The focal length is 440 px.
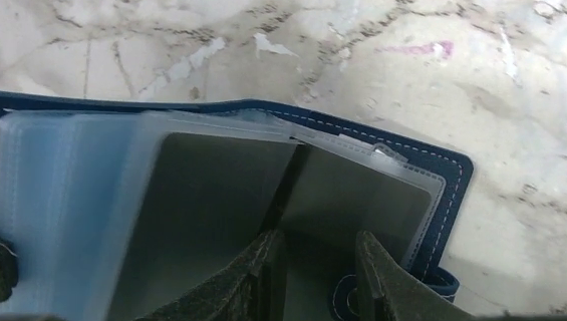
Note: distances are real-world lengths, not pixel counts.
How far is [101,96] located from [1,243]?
0.412 feet

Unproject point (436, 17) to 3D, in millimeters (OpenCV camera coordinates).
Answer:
(51, -48, 142)

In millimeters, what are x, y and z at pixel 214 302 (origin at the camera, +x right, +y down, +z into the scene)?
(-13, 28, 86)

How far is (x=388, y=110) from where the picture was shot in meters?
0.15

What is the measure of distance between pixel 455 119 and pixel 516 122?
0.02m

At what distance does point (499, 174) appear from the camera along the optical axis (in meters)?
0.14

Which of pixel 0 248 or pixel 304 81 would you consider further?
pixel 304 81

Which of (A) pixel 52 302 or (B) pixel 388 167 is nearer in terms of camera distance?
(A) pixel 52 302

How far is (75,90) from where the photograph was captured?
22.6 centimetres

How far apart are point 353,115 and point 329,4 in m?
0.04

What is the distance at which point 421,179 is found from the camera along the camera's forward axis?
14.2 centimetres

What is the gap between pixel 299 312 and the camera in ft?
0.52

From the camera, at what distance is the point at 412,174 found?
142 millimetres

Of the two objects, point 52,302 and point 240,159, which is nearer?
point 52,302

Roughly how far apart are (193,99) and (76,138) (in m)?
0.10

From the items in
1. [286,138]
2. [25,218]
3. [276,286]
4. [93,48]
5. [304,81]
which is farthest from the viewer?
[93,48]

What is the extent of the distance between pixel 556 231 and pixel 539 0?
72 millimetres

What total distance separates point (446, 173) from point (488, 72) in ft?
0.12

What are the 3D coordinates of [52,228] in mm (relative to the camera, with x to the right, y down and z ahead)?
(-52, 16, 105)

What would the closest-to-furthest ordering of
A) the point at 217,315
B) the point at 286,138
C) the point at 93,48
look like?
the point at 217,315, the point at 286,138, the point at 93,48

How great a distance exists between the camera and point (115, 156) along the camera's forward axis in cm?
10.8

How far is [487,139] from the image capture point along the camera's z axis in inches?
5.41

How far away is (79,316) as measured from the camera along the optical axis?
11.7 centimetres
